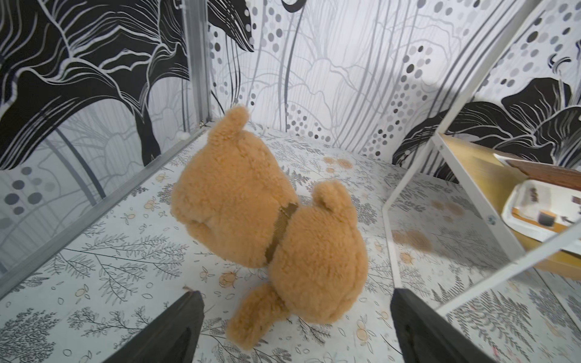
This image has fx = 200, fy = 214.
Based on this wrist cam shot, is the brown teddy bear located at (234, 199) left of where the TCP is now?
Yes.

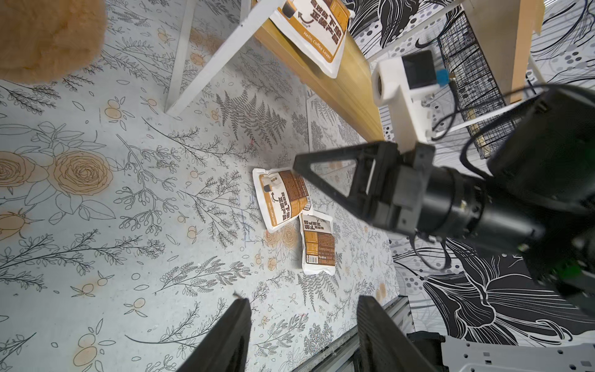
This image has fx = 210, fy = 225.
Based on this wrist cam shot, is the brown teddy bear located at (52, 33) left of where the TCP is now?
Yes.

